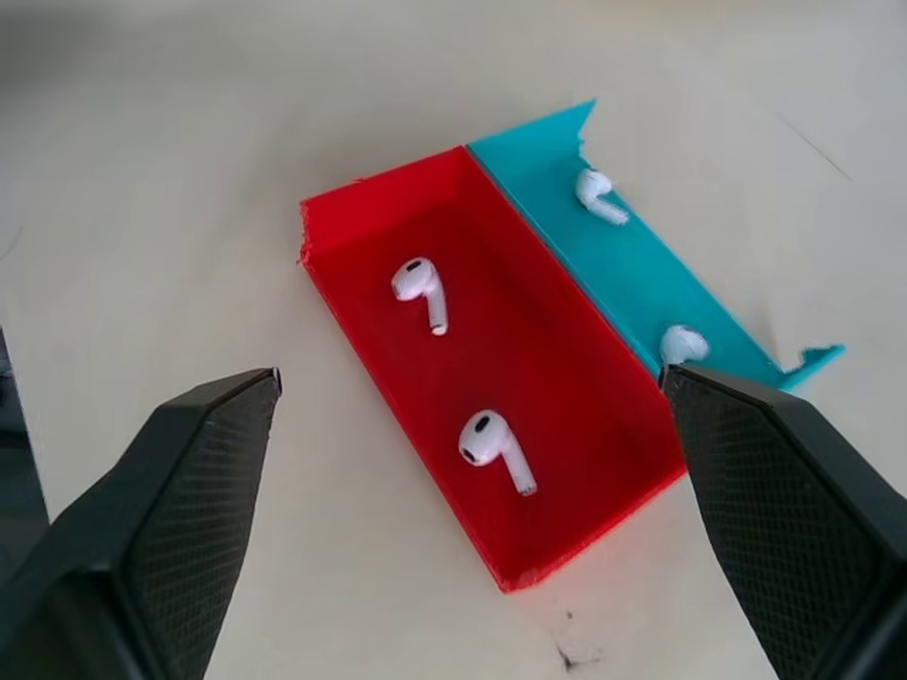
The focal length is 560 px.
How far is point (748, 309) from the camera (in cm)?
27.4
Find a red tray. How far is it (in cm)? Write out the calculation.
Position in the image: (527, 350)
Edges: (392, 408), (582, 292)
Apparent size = sqrt((582 - 392)^2 + (408 - 292)^2) = 223 px
Actual size: about 9.2 cm
Depth = focal length * actual size / apparent size = 560 * 9.2 / 223 = 23.1 cm
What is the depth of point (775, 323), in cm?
27.2
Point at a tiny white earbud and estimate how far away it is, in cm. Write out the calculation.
Position in the image: (593, 184)
Edges: (579, 175), (626, 222)
Apparent size = sqrt((626 - 579)^2 + (222 - 175)^2) = 66 px
Actual size: about 3.4 cm
Depth = focal length * actual size / apparent size = 560 * 3.4 / 66 = 28.8 cm
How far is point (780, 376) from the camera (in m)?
0.252
